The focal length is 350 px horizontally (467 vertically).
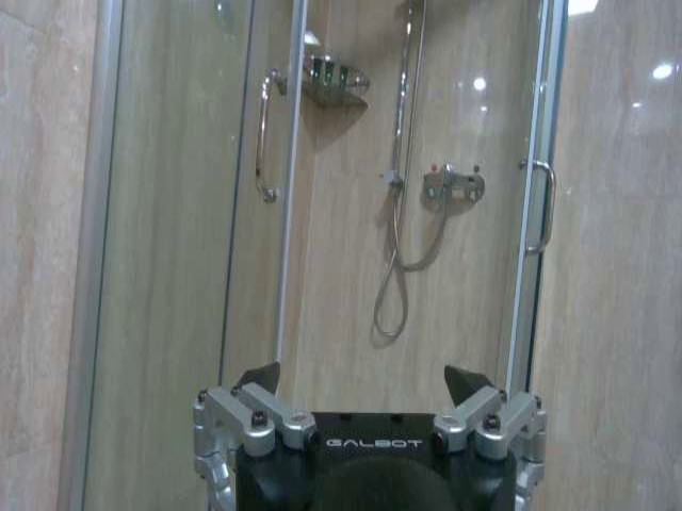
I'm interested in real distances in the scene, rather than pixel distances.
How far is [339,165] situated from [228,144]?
772 mm

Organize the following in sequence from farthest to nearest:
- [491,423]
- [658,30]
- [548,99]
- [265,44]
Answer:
[658,30] > [548,99] > [265,44] > [491,423]

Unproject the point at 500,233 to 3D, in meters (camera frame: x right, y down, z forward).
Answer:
(0.495, -0.067, 1.132)

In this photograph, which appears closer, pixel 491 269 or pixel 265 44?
pixel 265 44

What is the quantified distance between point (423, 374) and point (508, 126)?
2.210ft

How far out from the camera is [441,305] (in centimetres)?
118.3

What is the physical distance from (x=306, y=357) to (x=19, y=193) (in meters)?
0.921

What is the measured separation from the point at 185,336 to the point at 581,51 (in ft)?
4.115

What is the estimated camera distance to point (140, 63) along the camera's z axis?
757 mm

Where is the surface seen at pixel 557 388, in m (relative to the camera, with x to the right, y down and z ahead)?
(0.624, 0.281, 1.036)

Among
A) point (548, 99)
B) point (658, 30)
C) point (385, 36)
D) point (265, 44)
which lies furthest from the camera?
point (385, 36)

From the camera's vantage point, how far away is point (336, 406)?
4.256 ft

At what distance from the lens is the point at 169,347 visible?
65.1cm

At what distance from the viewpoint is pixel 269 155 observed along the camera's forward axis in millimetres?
583

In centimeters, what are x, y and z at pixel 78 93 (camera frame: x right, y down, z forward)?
(-54.1, -25.4, 70.0)

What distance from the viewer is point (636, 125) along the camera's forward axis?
3.321 feet

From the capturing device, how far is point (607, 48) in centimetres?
105.1

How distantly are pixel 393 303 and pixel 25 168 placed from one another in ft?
3.271

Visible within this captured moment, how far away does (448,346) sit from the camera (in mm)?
1165

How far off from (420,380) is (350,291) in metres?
0.344

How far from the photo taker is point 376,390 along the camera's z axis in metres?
1.246

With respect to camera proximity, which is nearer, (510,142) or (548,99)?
(548,99)
